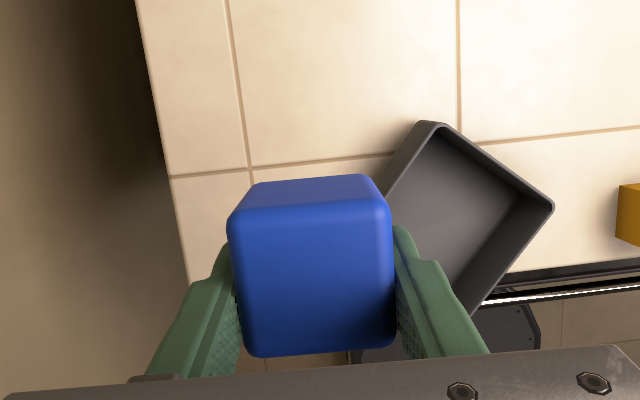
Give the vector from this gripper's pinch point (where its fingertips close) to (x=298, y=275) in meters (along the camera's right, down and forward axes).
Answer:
(-0.005, 0.000, -0.042)

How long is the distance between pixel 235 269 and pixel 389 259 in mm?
46

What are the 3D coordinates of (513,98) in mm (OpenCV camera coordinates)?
(163, -86, 345)

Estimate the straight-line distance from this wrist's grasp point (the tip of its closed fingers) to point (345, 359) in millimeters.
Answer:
1369

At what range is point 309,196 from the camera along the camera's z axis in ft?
0.420

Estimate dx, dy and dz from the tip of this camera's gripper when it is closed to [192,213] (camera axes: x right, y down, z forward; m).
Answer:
(-0.108, -0.010, 0.187)

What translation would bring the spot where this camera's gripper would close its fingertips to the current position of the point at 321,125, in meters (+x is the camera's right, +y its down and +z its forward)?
(0.003, -0.084, 0.177)

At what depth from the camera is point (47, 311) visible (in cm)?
57.0

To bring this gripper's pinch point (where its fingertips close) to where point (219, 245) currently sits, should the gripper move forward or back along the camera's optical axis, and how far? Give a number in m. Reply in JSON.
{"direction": "forward", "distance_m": 0.195}

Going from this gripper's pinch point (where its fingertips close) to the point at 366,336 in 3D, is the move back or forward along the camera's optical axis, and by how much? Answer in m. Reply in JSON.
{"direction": "back", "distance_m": 0.037}

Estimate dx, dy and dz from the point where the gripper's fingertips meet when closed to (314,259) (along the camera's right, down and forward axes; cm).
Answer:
(0.0, -0.4, -4.3)

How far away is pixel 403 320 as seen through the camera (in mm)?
116

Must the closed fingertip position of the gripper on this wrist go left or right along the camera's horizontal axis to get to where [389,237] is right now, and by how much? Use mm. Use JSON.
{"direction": "right", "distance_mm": 22}

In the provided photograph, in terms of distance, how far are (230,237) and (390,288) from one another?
5.0 cm

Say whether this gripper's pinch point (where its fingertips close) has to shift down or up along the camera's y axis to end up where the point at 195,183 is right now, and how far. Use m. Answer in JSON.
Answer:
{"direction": "up", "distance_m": 0.036}

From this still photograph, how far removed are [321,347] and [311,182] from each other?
0.057 metres

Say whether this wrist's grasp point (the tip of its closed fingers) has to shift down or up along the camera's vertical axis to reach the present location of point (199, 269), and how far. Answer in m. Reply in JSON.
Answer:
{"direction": "down", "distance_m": 0.040}

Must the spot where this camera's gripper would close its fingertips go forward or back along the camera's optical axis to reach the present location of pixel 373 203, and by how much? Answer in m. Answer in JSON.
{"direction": "back", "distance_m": 0.044}

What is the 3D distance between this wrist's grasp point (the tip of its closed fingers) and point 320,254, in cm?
4.4

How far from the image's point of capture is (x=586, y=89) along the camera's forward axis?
34.7 centimetres
